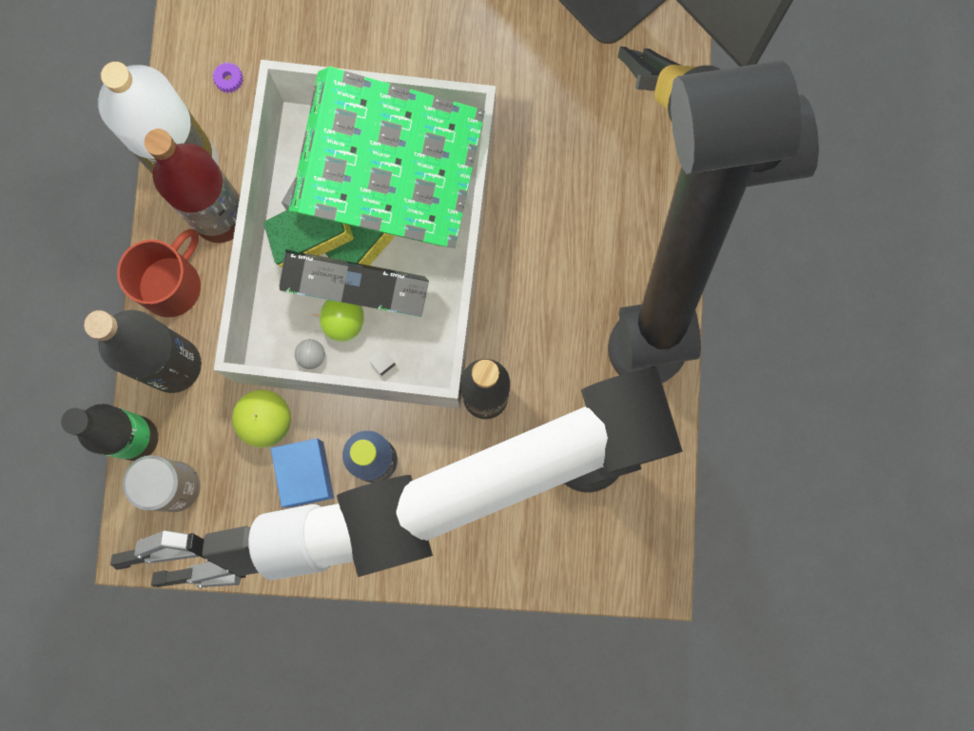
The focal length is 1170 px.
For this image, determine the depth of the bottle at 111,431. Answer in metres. 1.38
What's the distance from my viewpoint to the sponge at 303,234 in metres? 1.47
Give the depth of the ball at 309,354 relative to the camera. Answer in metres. 1.51
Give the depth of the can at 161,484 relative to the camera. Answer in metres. 1.41
